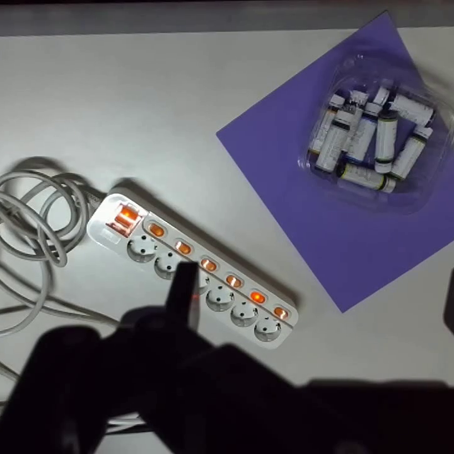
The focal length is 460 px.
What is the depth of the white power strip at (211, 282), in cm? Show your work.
Real size ≈ 31.5 cm
Edges: (99, 205), (288, 335)
Apparent size = √((288 − 99)² + (335 − 205)²) = 229 px
Depth = focal length × real size / apparent size = 460 × 31.5 / 229 = 63.3 cm
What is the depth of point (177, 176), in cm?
61.0
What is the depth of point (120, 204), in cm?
57.8
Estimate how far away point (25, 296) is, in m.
0.645
